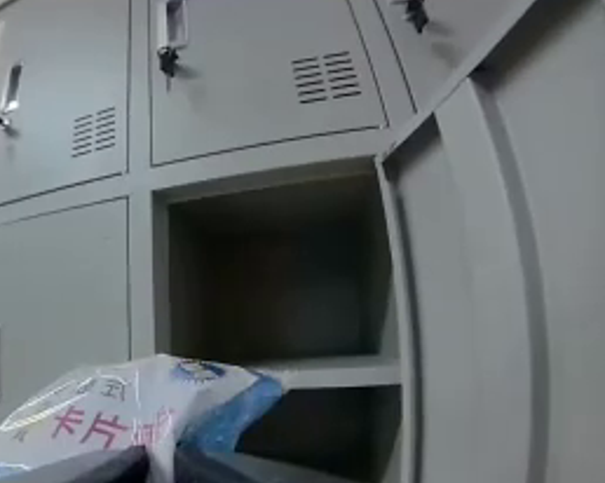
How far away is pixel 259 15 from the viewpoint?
41.8 centimetres

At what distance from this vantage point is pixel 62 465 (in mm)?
71

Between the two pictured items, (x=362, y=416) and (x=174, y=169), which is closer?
(x=174, y=169)

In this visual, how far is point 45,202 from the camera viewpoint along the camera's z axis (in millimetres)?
372

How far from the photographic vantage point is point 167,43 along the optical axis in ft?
1.365

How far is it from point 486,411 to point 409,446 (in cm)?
10.0

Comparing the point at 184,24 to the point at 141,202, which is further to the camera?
the point at 184,24

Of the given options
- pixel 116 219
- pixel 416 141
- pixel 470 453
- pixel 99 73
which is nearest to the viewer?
pixel 470 453

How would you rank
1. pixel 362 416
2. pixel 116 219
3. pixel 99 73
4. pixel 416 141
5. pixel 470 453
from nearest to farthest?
1. pixel 470 453
2. pixel 416 141
3. pixel 116 219
4. pixel 99 73
5. pixel 362 416

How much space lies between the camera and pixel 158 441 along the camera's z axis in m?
0.098

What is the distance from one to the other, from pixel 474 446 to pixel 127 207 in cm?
39.5

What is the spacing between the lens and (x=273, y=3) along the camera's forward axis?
1.385ft

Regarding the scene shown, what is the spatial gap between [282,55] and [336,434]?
0.655 metres

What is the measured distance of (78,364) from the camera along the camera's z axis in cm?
32.6

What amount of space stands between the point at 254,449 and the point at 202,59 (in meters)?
0.699

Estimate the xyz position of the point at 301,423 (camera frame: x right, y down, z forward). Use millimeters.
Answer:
(14, 357, 672)

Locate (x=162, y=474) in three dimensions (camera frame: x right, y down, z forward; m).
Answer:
(-0.039, 0.074, 0.092)

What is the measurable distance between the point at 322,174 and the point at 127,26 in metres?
0.355

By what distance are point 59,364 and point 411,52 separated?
21.23 inches

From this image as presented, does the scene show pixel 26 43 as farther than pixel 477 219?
Yes

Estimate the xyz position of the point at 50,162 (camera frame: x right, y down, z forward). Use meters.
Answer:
(-0.324, -0.114, 0.385)

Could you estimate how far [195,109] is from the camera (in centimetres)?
39.2

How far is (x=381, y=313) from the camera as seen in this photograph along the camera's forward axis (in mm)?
539
